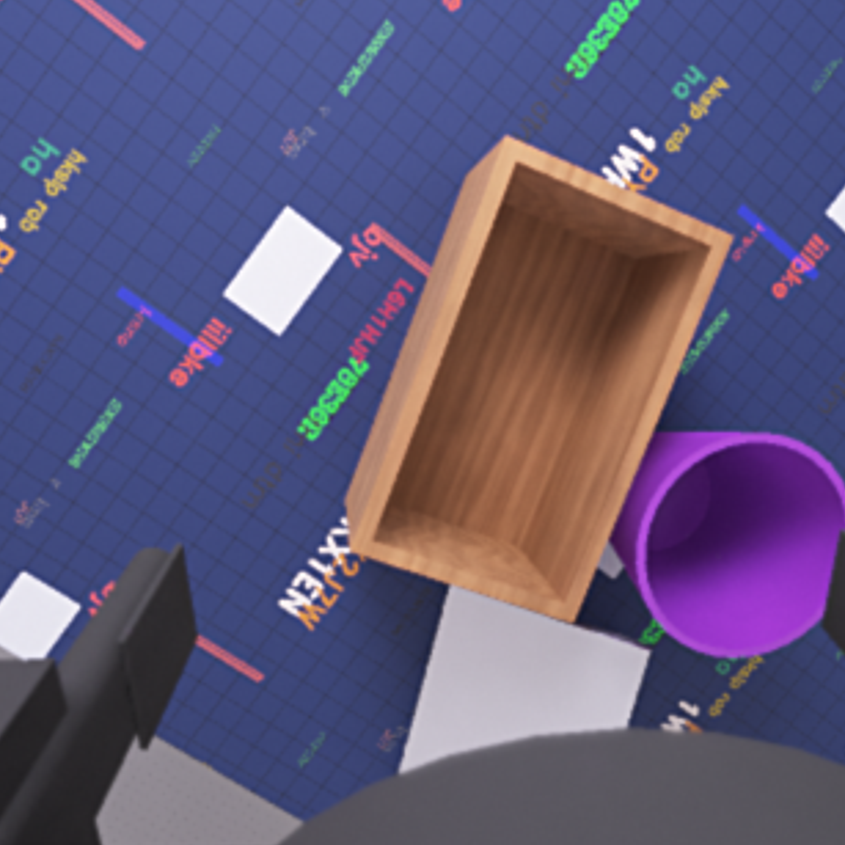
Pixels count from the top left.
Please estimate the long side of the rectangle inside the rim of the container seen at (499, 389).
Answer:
13.3 centimetres
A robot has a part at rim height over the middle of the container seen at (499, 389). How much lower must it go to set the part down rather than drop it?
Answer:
6.4 centimetres
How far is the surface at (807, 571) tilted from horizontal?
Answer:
81 degrees
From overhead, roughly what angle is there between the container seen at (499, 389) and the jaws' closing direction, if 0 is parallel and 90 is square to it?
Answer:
68 degrees
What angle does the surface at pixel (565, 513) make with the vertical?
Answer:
0 degrees
